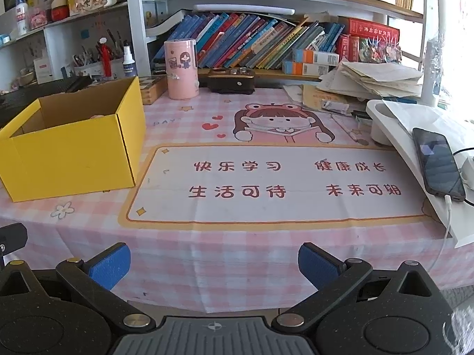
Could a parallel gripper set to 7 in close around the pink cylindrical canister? yes
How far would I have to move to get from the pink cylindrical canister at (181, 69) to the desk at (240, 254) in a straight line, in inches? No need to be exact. 20 in
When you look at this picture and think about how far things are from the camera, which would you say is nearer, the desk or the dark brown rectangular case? the desk
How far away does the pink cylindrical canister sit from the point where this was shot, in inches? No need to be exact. 25 in
